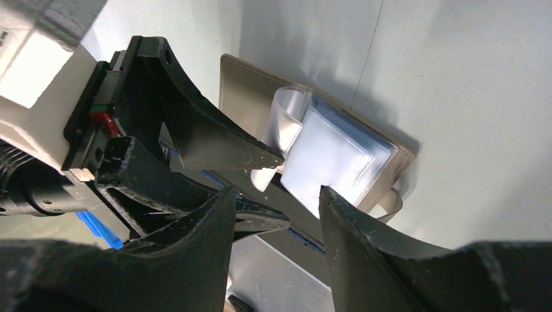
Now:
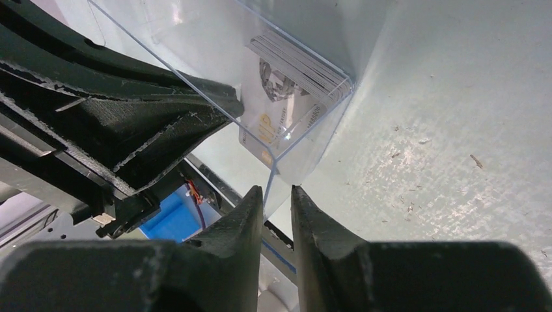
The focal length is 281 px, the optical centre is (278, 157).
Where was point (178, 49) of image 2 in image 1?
out of view
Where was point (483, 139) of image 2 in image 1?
out of view
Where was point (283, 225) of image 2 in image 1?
hidden
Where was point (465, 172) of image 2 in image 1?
out of view
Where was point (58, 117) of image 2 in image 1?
out of view
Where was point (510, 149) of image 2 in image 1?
out of view
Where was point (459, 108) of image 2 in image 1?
out of view
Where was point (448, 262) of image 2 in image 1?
on the gripper
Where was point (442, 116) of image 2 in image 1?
out of view
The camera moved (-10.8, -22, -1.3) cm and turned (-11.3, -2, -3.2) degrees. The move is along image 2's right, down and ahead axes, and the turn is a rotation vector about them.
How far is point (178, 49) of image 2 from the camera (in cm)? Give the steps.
Same point in image 1: out of view, so can't triangulate
Depth by eye ~ 24.0 cm
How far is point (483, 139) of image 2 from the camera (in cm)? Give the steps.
Same point in image 1: out of view, so can't triangulate
Depth by eye ~ 11.3 cm
